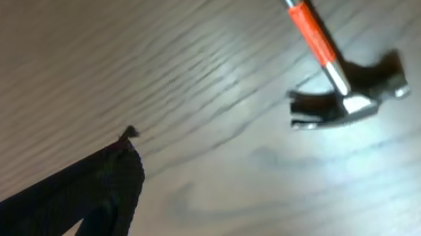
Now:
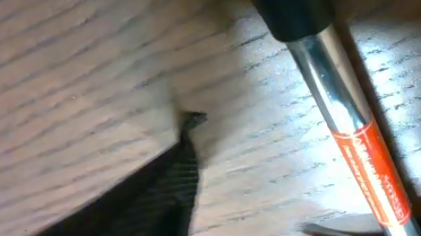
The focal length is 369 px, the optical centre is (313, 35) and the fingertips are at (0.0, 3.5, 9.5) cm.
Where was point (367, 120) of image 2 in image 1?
[298, 0]
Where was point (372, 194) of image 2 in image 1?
[311, 43]
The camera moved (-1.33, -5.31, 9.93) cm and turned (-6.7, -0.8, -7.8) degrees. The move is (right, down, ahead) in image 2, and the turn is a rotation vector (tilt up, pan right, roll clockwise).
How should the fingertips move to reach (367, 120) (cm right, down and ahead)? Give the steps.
Same point in image 1: (298, 0)
Lens distortion: small
With the camera's turn undone = (298, 0) rotated by (6.7, 0.8, 7.8) degrees = (311, -45)
Parallax in y = -45 - 120 = -165 px
Pixels from centre = -45 - 35 = -80 px
Depth = (focal length * move down - pixels from centre * move ahead) / parallax = (369 * (-5.31) - (-80) * 9.93) / (-165) = (-1959.39 - (-794.4)) / (-165) = -1164.99 / (-165) = 7.1 cm
Right of the camera = (x - centre x) * depth / focal length = (367 - 313) * 7.1 / 369 = 1.0 cm
Down from the camera = (y - centre y) * depth / focal length = (120 - 35) * 7.1 / 369 = 1.6 cm
Offset = (right, down, depth) - fingertips = (1.0, 1.6, 7.1) - (0.0, 3.5, 9.5) = (1.0, -1.9, -2.4) cm
Is that point where the fingertips would close? no
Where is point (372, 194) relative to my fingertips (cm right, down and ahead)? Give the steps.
Same point in image 1: (311, 43)
Lens distortion: small
With the camera's turn undone = (311, 43) rotated by (6.7, 0.8, 7.8) degrees = (318, 0)
Parallax in y = 0 - 194 = -194 px
Pixels from centre = 0 - 35 = -35 px
Depth = (focal length * move down - pixels from centre * move ahead) / parallax = (369 * (-5.31) - (-35) * 9.93) / (-194) = (-1959.39 - (-347.55)) / (-194) = -1611.84 / (-194) = 8.3 cm
Right of the camera = (x - centre x) * depth / focal length = (372 - 313) * 8.3 / 369 = 1.3 cm
Down from the camera = (y - centre y) * depth / focal length = (194 - 35) * 8.3 / 369 = 3.6 cm
Offset = (right, down, depth) - fingertips = (1.3, 3.6, 8.3) - (0.0, 3.5, 9.5) = (1.3, 0.1, -1.2) cm
Is that point where the fingertips would close? yes
